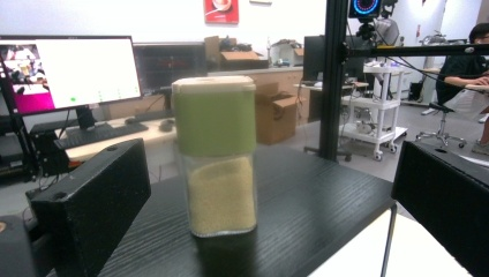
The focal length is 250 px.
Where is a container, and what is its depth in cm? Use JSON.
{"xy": [212, 99], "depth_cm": 17.1}
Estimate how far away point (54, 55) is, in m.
1.21
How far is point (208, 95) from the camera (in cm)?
17.0
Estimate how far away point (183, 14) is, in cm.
285.1
